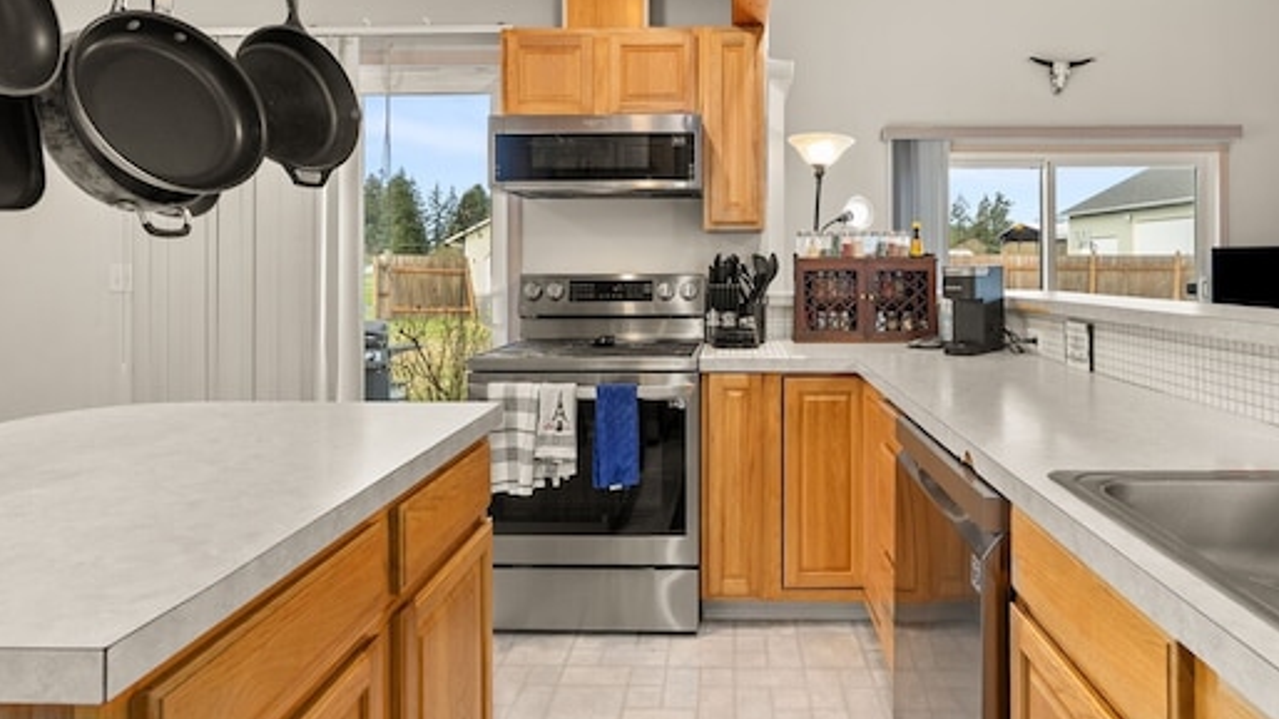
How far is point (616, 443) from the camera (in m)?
2.500
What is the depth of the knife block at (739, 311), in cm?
293.4
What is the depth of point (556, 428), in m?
2.505
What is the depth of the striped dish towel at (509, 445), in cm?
251.0
